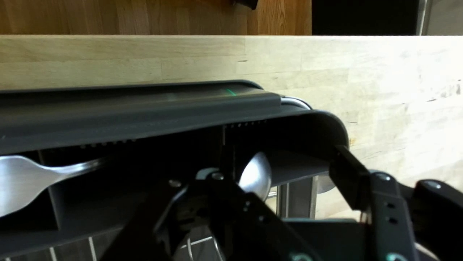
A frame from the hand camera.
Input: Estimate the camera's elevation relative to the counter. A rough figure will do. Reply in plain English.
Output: The camera is at 11 in.
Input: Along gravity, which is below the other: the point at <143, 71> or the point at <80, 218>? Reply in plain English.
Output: The point at <143, 71> is lower.
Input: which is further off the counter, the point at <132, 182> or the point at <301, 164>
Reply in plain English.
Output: The point at <301, 164> is higher.
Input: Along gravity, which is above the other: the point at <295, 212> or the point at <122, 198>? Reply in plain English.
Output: The point at <122, 198> is higher.
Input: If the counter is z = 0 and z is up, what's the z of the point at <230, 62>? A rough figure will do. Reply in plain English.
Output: It's 0 in up.
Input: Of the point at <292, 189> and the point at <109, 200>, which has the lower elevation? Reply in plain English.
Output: It's the point at <292, 189>.
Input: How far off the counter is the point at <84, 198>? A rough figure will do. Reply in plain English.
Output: Its height is 5 in.
